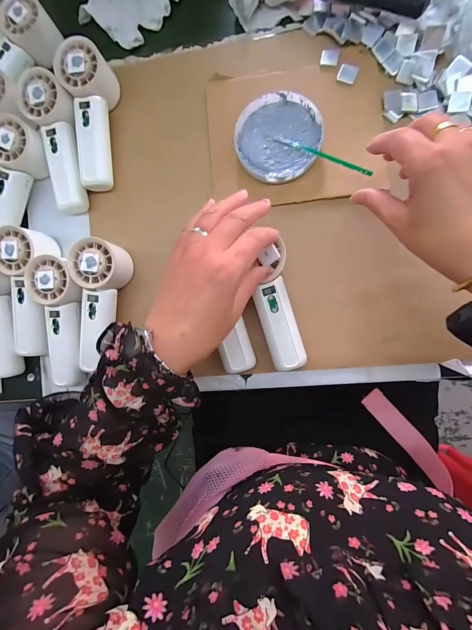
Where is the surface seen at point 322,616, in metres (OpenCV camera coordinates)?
(0.046, 0.160, 0.153)

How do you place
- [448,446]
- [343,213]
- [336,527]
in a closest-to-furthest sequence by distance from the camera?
[336,527] < [343,213] < [448,446]

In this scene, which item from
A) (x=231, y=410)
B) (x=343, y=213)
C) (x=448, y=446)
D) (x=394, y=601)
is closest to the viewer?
(x=394, y=601)

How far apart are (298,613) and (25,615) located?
166mm

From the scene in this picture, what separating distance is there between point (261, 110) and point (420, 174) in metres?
0.226

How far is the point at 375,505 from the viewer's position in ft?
0.732

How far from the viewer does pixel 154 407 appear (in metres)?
0.236

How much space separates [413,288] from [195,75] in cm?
37.3

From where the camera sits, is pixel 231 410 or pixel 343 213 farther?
pixel 231 410

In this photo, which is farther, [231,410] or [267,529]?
[231,410]

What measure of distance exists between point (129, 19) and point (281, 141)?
27.4 cm

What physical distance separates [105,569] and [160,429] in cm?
10.8

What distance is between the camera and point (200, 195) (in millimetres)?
364

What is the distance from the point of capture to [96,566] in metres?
0.208

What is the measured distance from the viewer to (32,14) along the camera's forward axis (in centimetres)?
35.9

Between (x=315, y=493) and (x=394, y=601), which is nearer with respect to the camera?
(x=394, y=601)

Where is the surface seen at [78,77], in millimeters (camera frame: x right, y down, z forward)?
(-183, -276, 336)

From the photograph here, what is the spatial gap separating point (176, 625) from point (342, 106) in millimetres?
489

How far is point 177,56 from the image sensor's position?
37.0cm

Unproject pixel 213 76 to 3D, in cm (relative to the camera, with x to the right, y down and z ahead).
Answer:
(-2.8, -29.8, 36.1)

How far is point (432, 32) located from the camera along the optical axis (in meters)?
0.311

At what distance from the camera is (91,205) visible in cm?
38.1

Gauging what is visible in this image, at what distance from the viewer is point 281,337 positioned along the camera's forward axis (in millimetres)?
315
